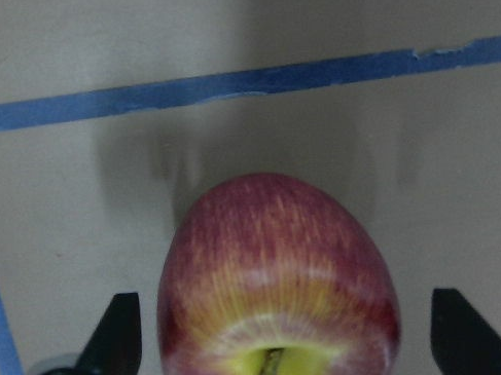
The gripper should point straight at the red apple at x=276, y=282. How far must it move in each in-plane direction?
I'd say 4 millimetres to the left and 20 millimetres up.

